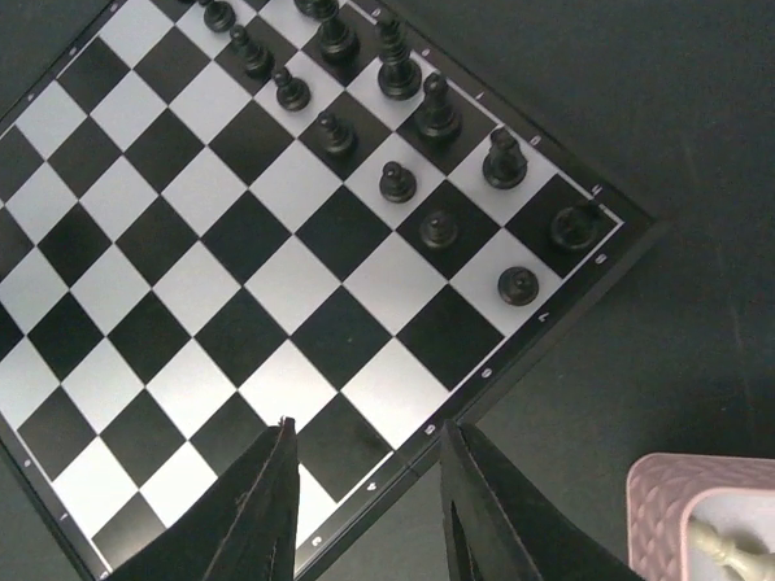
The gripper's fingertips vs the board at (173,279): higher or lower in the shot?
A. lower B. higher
A
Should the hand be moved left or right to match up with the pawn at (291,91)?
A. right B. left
B
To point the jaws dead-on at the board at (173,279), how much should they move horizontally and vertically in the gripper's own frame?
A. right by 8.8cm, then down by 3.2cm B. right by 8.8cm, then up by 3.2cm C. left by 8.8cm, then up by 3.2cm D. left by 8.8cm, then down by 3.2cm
D
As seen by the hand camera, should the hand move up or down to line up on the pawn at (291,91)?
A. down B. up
B
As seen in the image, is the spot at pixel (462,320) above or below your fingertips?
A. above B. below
A
